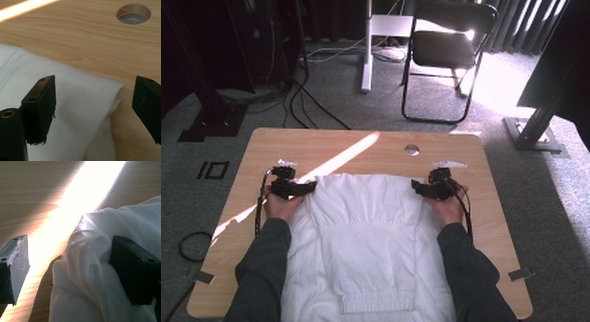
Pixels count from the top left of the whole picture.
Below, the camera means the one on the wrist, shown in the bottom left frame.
From the viewpoint of this photo, the surface at (x=138, y=233) is 11.2 centimeters away.
Between the cloth at pixel (x=88, y=271) and the surface at (x=55, y=233), the object deeper in the scene is the surface at (x=55, y=233).
Measured from the camera, the surface at (x=149, y=312) is 8.0 centimeters away.
From the look of it, the surface at (x=5, y=302) is 6.5 centimeters from the camera.
From the viewpoint of this photo, the surface at (x=49, y=292) is 9.3 centimeters away.
Of the surface at (x=45, y=303) and the surface at (x=92, y=187), the one in front from the camera's view is the surface at (x=45, y=303).
